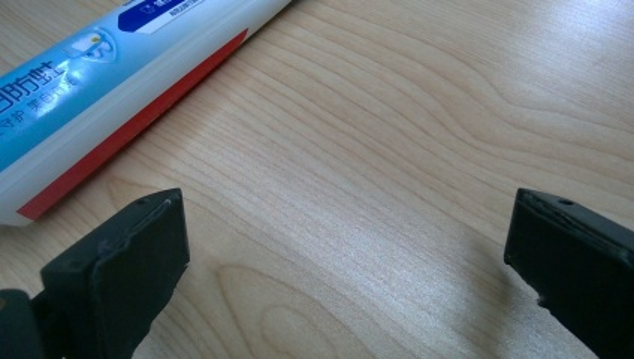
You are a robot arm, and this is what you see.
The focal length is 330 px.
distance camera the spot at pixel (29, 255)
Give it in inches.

About 4.3 in from the camera.

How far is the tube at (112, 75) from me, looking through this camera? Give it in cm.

Roughly 10.8 cm from the viewpoint.

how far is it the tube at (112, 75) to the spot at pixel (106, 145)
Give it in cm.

Somewhere around 2.4 cm.

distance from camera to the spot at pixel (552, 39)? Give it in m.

The depth is 0.150 m.

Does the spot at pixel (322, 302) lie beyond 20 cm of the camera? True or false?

false

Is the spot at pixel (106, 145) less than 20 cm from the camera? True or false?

true

